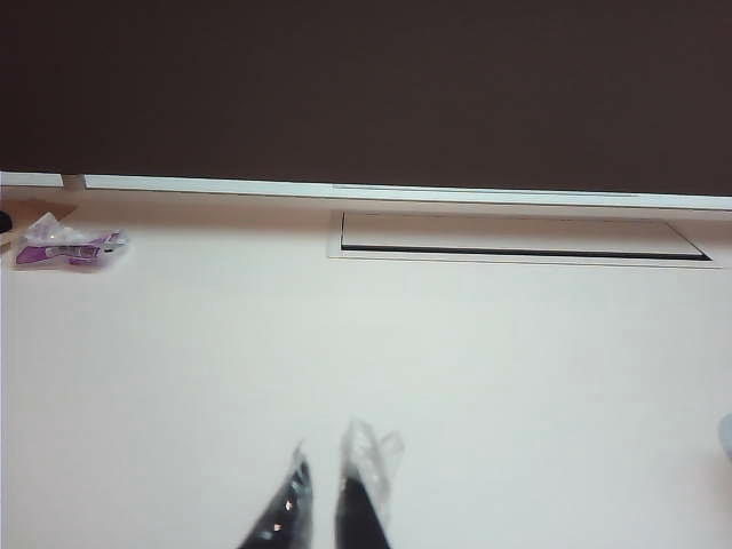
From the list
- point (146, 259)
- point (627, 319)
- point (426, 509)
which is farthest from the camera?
point (146, 259)

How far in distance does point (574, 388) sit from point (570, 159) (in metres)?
0.338

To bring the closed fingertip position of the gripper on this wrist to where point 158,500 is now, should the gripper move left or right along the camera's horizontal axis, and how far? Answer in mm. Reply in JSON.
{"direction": "left", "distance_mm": 101}

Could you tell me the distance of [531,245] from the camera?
1.788ft

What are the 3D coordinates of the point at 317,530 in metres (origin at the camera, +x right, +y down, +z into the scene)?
(-0.028, 0.124, 0.254)

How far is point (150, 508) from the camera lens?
26.1 centimetres

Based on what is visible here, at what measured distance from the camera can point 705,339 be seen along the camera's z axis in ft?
1.345

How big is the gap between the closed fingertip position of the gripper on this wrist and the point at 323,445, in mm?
216

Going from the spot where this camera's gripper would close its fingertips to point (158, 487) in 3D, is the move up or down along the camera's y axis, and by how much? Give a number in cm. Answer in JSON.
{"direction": "down", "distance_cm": 7.2}

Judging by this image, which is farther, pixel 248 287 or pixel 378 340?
pixel 248 287

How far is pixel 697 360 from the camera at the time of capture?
38.5 centimetres

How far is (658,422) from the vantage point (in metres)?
0.328

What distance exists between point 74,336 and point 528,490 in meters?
0.324

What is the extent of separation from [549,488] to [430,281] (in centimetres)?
22.3

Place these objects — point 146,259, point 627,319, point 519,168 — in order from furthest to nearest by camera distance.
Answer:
1. point 519,168
2. point 146,259
3. point 627,319

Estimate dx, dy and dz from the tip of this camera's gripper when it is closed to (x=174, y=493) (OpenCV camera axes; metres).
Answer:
(-0.094, 0.074, 0.174)

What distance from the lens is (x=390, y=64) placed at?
54.5cm

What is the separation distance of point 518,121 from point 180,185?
40.3 centimetres

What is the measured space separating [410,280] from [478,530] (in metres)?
0.246

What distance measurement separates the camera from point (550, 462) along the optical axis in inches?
11.68

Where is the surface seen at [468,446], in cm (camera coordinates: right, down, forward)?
(5.4, 10.0, 30.5)

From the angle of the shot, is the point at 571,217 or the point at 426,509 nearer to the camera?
the point at 426,509

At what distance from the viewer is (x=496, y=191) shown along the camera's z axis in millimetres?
630

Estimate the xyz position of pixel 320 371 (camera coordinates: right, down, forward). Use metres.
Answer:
(-0.038, 0.066, 0.357)

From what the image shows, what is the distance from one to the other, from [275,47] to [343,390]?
0.375 meters

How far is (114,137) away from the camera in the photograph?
1.927ft

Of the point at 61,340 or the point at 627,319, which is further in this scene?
the point at 627,319
